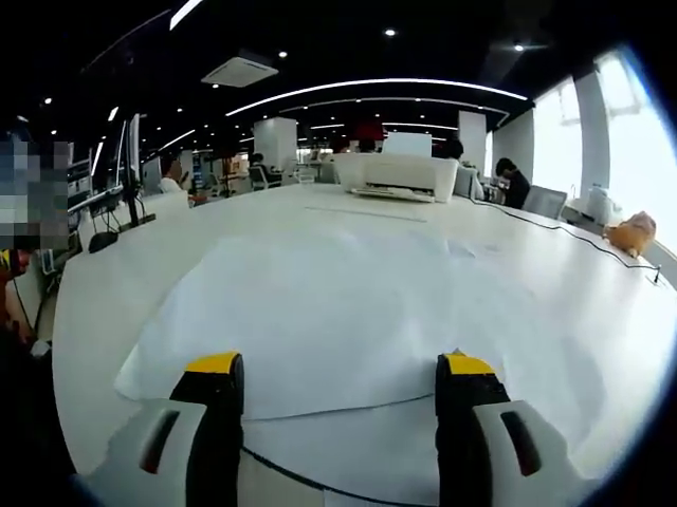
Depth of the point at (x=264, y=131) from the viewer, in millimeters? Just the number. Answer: 5191
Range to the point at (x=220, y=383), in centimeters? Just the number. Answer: 7.1
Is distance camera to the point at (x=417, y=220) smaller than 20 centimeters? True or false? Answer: false
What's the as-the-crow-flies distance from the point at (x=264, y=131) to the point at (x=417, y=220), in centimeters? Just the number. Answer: 623.5
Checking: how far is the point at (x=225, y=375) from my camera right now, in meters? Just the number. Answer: 0.077
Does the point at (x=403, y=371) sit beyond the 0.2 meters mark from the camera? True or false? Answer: false
